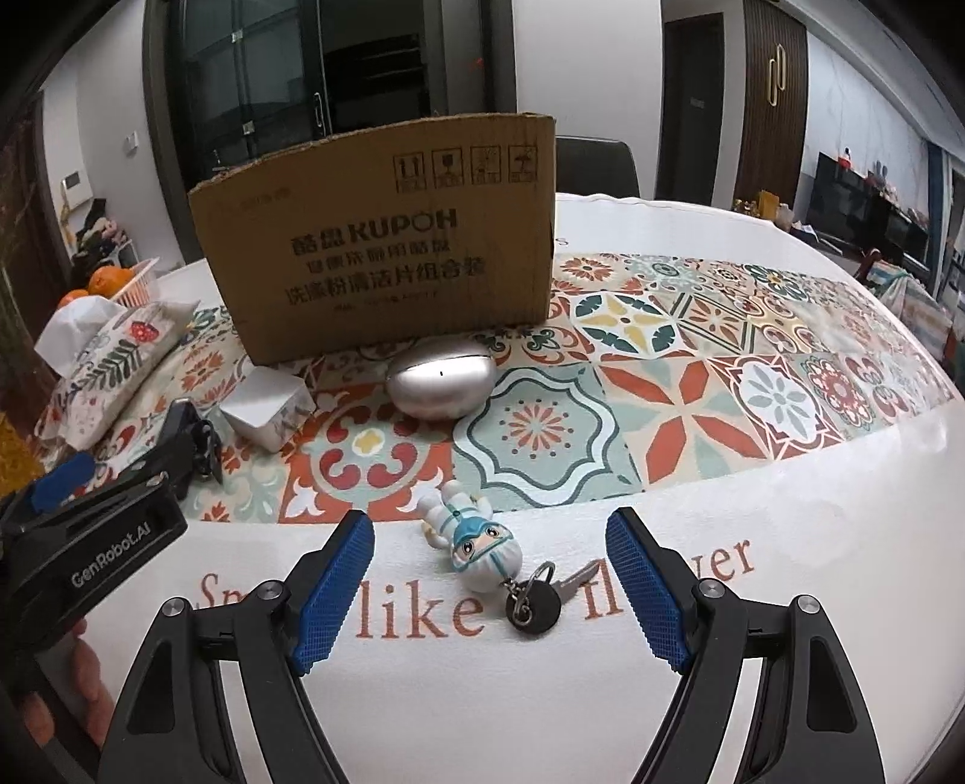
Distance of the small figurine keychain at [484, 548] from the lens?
12.5 centimeters.

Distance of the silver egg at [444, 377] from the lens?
18.8 centimeters.

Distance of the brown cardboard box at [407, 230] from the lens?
19.5 centimeters.

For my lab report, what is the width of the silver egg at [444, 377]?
About 5.9 centimeters across.

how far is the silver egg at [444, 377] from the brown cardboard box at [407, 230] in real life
9.2 centimeters

